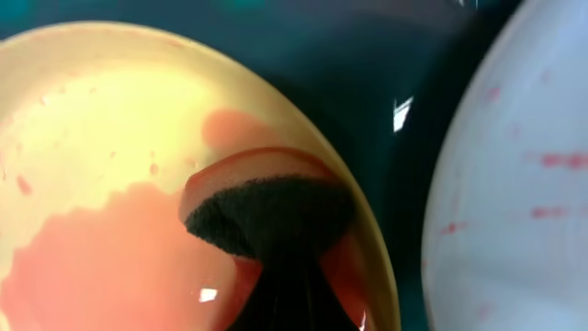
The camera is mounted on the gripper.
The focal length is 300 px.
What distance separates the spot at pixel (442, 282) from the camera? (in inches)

Approximately 3.7 inches.

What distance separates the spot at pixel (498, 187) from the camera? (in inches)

Approximately 3.4 inches.

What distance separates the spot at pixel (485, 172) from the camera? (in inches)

Approximately 3.4 inches.

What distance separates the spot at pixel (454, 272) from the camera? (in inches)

Approximately 3.6 inches.

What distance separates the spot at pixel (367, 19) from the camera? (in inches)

Approximately 3.7 inches.

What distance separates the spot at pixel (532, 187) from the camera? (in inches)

Approximately 3.3 inches.

